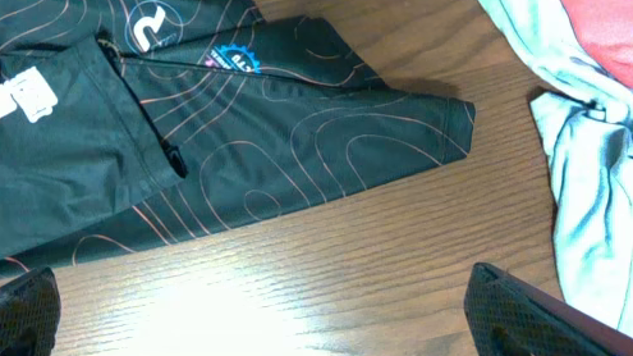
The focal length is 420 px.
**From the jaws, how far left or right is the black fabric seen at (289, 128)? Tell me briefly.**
Best guess: 0.8 inches to the right.

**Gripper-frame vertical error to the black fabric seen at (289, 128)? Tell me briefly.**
You'd move 1.7 inches down.

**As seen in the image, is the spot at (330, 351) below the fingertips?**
Yes.

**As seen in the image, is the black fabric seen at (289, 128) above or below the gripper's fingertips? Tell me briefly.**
The black fabric seen at (289, 128) appears above the gripper's fingertips in the image.

